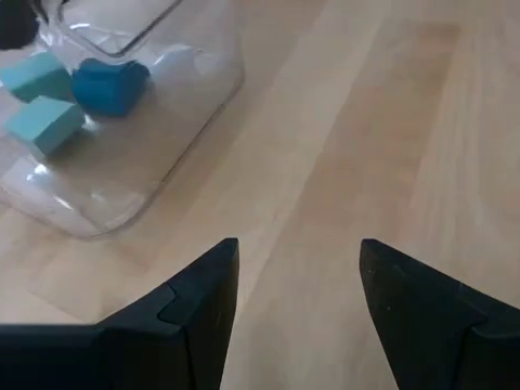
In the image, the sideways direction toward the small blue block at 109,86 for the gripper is left.
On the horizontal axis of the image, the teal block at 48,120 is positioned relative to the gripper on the left.
